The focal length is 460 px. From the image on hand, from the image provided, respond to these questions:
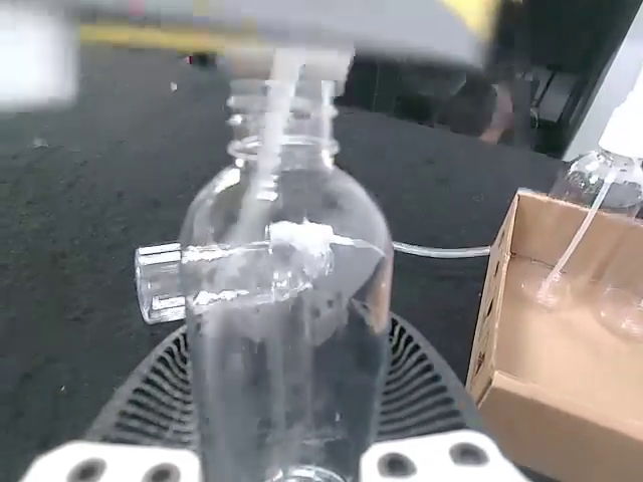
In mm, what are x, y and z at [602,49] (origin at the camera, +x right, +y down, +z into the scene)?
(859, -560, 1366)

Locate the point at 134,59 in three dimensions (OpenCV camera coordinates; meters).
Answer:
(-0.186, -0.181, 0.469)

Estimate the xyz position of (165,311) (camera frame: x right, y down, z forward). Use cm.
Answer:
(-8.1, 4.1, 24.8)

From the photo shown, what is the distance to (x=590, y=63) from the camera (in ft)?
4.58

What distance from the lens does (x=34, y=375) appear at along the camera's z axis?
222mm

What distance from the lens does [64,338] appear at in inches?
9.30

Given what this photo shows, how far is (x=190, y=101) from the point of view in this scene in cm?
40.9

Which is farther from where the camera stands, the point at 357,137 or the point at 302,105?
the point at 357,137

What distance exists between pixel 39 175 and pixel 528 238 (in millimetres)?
337

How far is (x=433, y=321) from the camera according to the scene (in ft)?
0.82

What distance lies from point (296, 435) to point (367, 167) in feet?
0.88

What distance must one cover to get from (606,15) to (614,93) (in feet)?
0.79

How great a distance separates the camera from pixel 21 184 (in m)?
0.32

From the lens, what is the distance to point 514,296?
0.27 m

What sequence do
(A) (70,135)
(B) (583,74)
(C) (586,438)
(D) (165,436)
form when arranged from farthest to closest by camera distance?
(B) (583,74)
(A) (70,135)
(C) (586,438)
(D) (165,436)

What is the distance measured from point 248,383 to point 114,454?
0.03 m

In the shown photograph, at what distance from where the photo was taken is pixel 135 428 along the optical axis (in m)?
0.08

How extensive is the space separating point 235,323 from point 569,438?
0.548 feet

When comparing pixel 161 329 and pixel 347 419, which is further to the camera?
pixel 161 329

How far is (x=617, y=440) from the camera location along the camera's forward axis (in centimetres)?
17.7

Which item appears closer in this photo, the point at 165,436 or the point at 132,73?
the point at 165,436

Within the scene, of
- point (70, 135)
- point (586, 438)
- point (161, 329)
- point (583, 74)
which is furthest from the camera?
point (583, 74)

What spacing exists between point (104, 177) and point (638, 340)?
1.158 feet
